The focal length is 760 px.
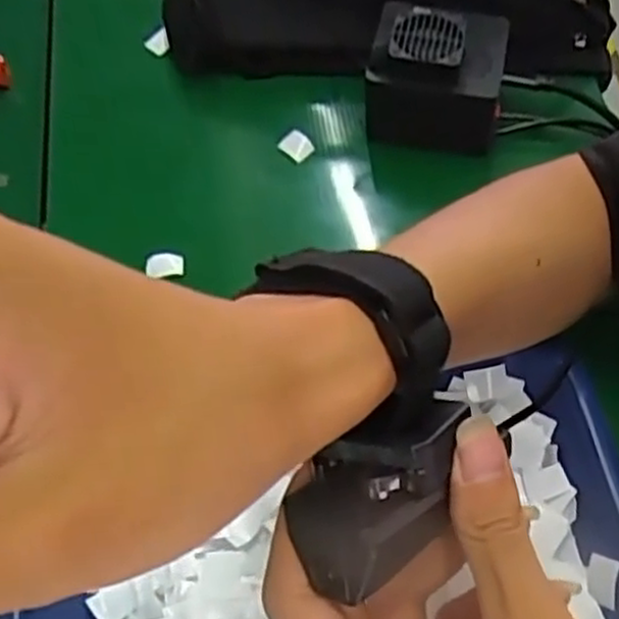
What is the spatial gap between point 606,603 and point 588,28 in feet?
1.309

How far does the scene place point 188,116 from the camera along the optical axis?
51.1 cm

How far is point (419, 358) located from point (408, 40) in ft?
0.972

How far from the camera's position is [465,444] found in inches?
7.81

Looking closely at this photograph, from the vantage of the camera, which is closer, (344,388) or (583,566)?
(344,388)

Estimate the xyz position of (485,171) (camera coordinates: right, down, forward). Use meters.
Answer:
(0.113, -0.086, 0.481)

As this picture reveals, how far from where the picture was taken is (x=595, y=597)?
0.285 meters

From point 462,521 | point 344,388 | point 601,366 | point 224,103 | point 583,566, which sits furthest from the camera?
point 224,103

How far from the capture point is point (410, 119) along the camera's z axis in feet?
1.501

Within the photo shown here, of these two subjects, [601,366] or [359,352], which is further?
[601,366]

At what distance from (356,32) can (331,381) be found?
385 millimetres

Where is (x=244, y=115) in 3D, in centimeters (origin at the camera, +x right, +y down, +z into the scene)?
(-3.8, -12.3, 52.5)

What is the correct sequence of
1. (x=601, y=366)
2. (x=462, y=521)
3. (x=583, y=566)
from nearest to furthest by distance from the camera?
(x=462, y=521) → (x=583, y=566) → (x=601, y=366)

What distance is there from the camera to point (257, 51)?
0.513 meters

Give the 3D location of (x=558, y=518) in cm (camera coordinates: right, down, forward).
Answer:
(10.6, 8.9, 30.5)

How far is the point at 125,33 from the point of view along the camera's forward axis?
0.547 meters

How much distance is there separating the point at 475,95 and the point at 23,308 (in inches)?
14.07

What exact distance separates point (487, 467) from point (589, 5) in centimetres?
42.6

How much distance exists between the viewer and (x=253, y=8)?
1.657 feet

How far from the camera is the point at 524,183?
0.310 m

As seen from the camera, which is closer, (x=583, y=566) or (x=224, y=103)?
(x=583, y=566)

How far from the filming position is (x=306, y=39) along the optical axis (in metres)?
0.510

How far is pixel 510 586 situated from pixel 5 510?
0.125 meters
